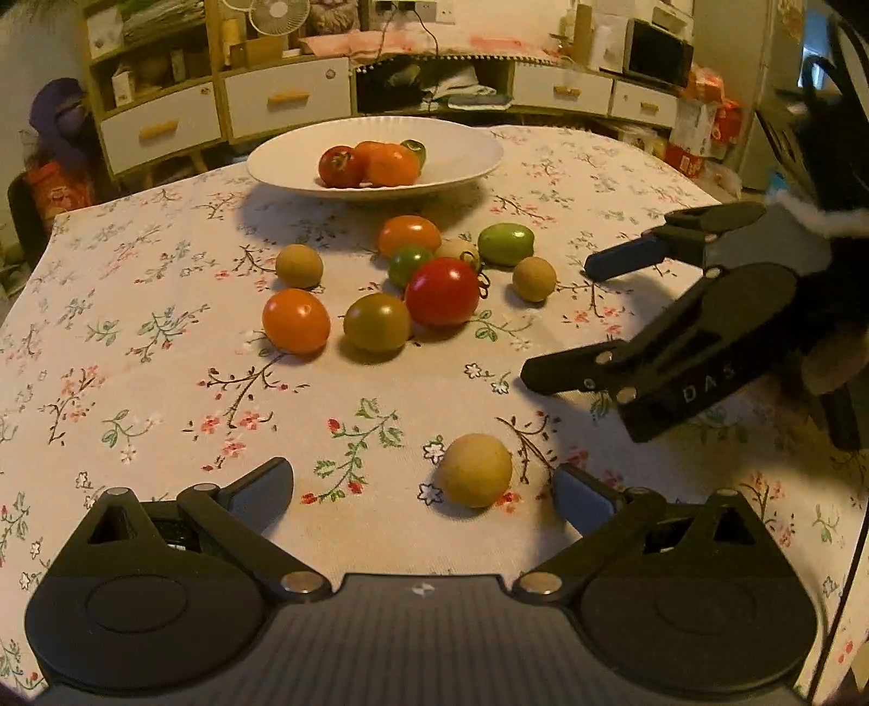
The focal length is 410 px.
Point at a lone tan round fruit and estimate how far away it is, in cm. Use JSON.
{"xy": [475, 470], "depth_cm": 13.3}
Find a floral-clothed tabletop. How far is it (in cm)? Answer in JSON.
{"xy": [136, 380], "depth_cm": 17.8}
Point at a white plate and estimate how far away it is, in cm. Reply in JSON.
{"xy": [466, 155], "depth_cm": 31.8}
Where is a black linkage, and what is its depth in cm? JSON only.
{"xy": [674, 321], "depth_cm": 12.7}
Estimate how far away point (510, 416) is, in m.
0.171
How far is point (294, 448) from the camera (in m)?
0.159
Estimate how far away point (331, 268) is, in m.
0.243
